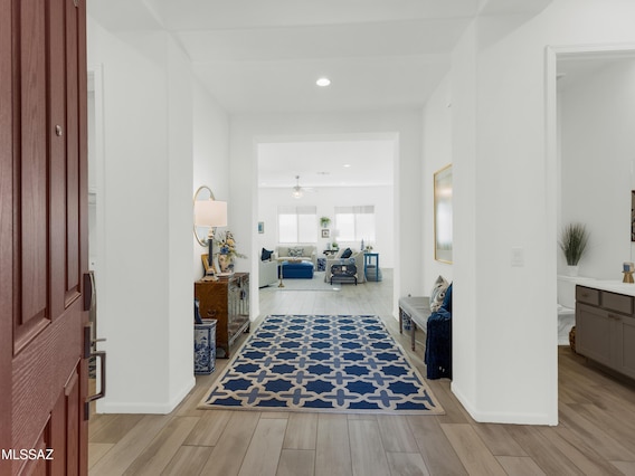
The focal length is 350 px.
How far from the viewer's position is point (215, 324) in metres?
3.21

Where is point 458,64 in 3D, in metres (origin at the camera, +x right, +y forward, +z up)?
(1.06, 2.64, 1.30)

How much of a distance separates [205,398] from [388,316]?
312cm

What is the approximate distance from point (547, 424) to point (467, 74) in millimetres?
2400

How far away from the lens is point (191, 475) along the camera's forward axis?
1.82 m

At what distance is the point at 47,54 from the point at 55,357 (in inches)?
25.4

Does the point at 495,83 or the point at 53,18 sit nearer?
the point at 53,18

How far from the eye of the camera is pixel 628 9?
7.46 feet

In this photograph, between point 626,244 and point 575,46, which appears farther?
point 626,244

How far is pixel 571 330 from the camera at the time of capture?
3603 mm

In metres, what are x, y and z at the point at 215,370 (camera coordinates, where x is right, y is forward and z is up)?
(-0.93, 3.19, -1.20)

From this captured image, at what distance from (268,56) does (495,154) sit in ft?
6.11

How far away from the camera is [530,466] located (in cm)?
189

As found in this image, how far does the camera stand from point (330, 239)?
11.7 meters

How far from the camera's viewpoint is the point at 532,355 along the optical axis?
7.63 ft

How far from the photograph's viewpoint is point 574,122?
3906 mm

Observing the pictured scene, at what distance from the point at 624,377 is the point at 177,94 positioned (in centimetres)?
430

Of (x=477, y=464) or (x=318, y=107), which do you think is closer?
(x=477, y=464)

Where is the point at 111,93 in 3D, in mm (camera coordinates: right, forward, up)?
(-1454, 2465, 1020)

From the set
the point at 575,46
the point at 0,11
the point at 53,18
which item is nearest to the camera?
the point at 0,11

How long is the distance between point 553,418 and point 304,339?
245cm

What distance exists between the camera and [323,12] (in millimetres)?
2367

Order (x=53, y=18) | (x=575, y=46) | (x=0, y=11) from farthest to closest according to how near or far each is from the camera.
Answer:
1. (x=575, y=46)
2. (x=53, y=18)
3. (x=0, y=11)
